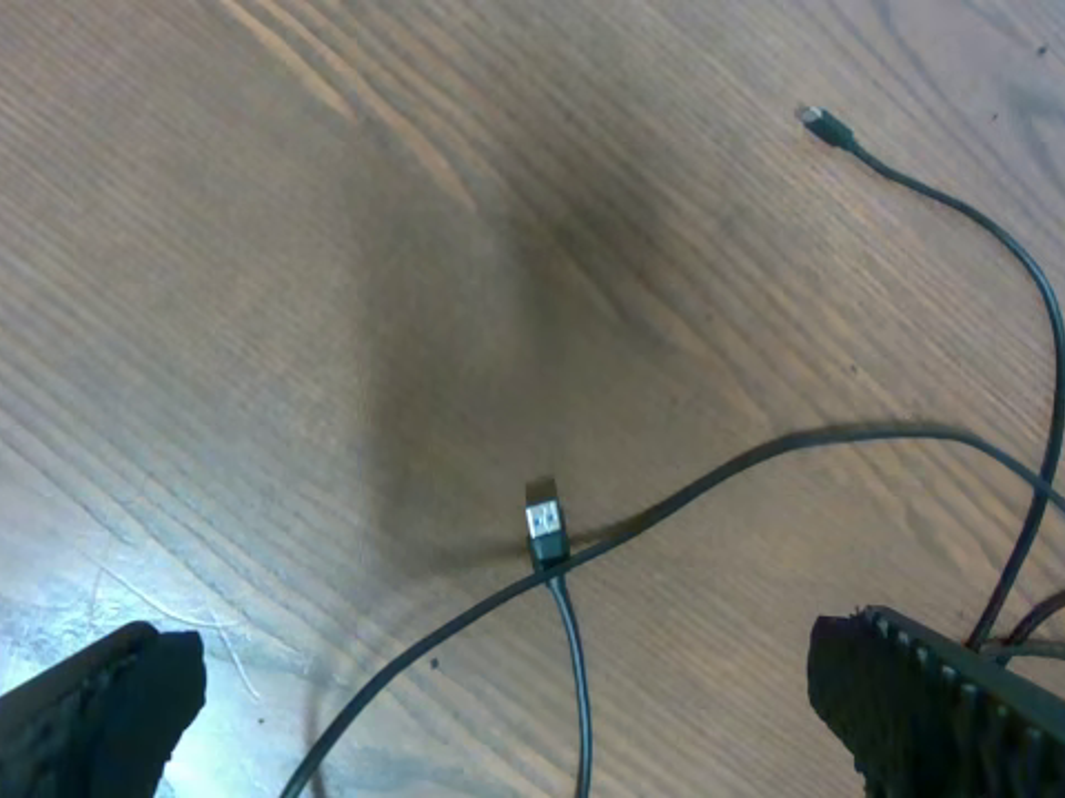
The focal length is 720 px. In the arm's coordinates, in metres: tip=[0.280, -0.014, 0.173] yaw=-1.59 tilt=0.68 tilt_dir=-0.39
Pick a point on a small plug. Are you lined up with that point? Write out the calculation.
Small plug: at (833, 131)
Where the gripper would land if it went straight down: (365, 568)
Offset right in the picture ≈ 0.218 m
Offset up in the picture ≈ 0.207 m
Picture right, in the arm's axes = (cos(yaw), sin(yaw)) = (cos(-1.59), sin(-1.59)) = (-0.019, -1.000)
Picture up, in the arm's axes = (-sin(yaw), cos(yaw)) = (1.000, -0.019)
Move = offset right · picture right + offset up · picture up = 0.218 · (-0.019, -1.000) + 0.207 · (1.000, -0.019) = (0.203, -0.222) m
New position = tip + move = (0.280, -0.014) + (0.203, -0.222) = (0.483, -0.236) m
Distance to move = √(0.203² + (-0.222)²) = 0.301 m
Lined up (within 0.02 m)? 0.301 ≥ 0.02, so no
